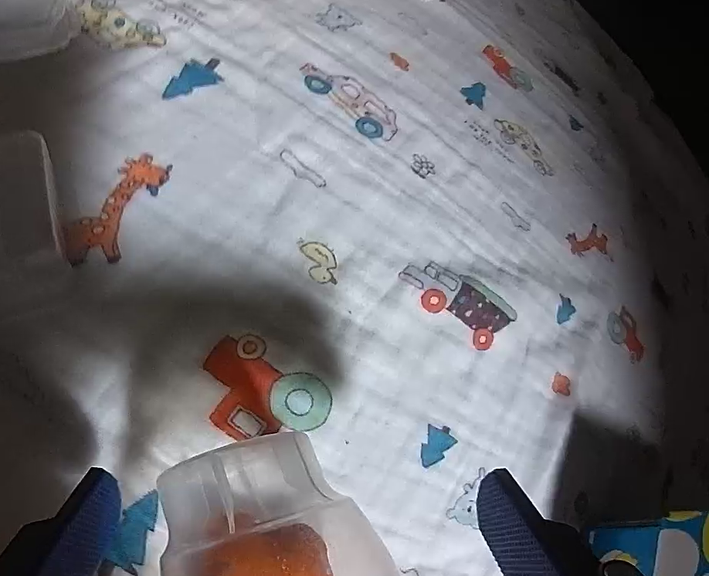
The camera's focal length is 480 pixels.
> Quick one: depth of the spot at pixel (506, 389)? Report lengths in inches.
7.9
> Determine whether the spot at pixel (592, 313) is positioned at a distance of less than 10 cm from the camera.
No
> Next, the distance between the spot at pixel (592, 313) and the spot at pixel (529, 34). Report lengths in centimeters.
25.8
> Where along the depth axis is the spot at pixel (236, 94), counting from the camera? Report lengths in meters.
0.184
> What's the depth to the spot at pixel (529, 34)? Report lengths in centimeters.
35.6
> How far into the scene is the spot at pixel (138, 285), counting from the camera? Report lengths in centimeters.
14.1
